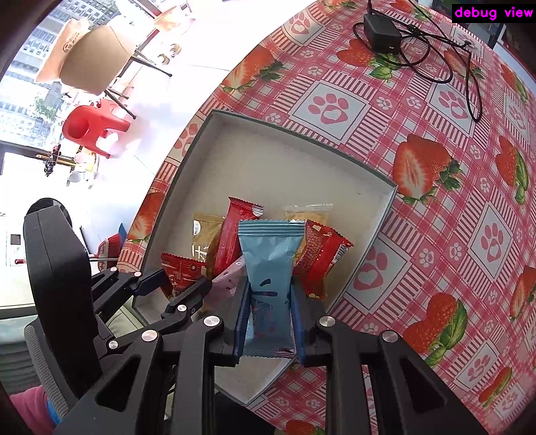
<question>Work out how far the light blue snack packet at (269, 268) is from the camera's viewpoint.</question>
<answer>107 millimeters</answer>
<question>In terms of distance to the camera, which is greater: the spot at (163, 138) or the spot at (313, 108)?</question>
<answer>The spot at (163, 138)</answer>
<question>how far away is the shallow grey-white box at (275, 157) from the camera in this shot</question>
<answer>202 millimeters</answer>
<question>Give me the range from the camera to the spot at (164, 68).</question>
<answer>1084 millimeters</answer>
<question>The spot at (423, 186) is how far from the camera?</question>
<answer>158 millimeters</answer>
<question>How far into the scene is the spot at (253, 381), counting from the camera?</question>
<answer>198 millimeters</answer>
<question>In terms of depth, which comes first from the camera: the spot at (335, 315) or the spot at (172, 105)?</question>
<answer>The spot at (335, 315)</answer>
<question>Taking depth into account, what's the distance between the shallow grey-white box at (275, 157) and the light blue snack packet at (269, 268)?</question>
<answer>133 millimeters</answer>
